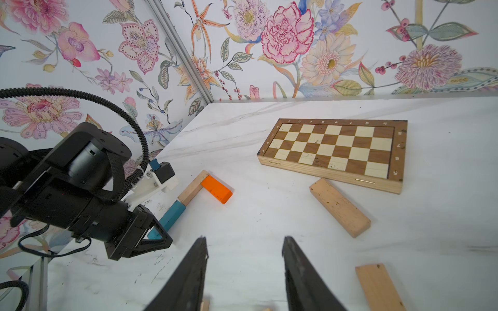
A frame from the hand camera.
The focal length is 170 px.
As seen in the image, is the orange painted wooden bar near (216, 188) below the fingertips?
No.
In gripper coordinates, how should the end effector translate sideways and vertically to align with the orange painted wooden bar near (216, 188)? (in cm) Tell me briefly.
Move the gripper 6.2cm to the left and 16.0cm down.
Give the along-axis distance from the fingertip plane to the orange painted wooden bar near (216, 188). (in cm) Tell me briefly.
Roughly 25.0cm ahead of the tips.
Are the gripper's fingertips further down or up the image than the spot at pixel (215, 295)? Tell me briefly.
In the image, the gripper's fingertips appear further up.
